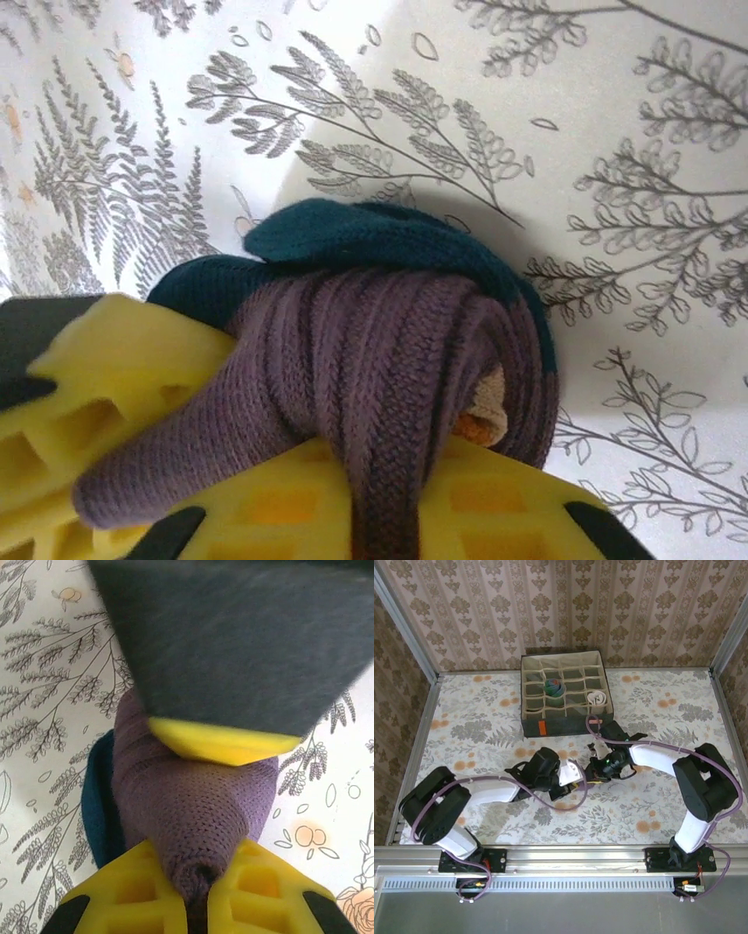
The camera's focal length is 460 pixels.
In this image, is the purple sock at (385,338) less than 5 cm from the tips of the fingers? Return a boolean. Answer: true
